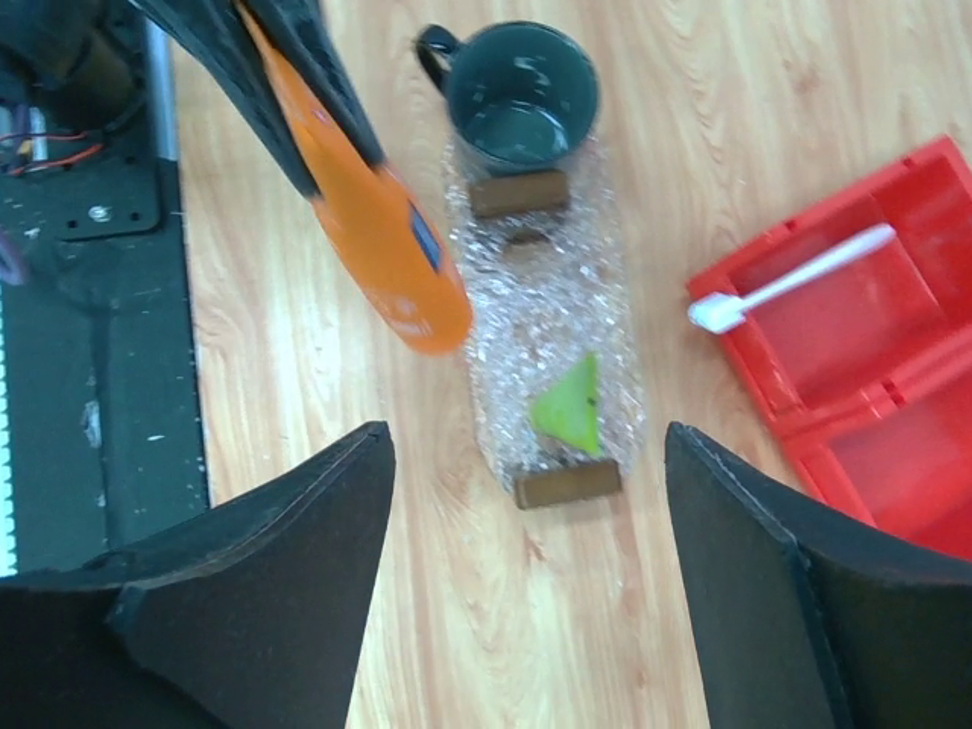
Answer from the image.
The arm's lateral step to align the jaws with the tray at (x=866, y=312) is 24.8 cm right.
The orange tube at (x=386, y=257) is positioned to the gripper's left.
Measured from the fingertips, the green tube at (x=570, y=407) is 16.4 cm away.
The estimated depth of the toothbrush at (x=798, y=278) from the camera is 43.1 cm.
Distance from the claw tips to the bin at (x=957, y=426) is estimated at 44.3 cm.
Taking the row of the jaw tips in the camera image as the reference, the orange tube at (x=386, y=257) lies above it.
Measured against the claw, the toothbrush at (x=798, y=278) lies right.
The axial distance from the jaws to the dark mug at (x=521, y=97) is 34.9 cm.
